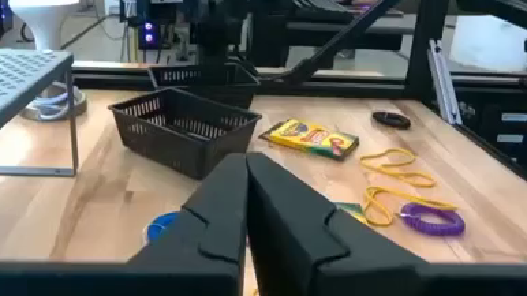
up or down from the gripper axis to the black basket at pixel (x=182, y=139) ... down
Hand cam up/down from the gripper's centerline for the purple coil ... down
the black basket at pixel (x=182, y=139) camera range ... 19 inches
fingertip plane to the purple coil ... 9 inches
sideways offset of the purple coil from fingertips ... right: 8 inches
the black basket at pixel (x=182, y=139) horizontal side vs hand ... left
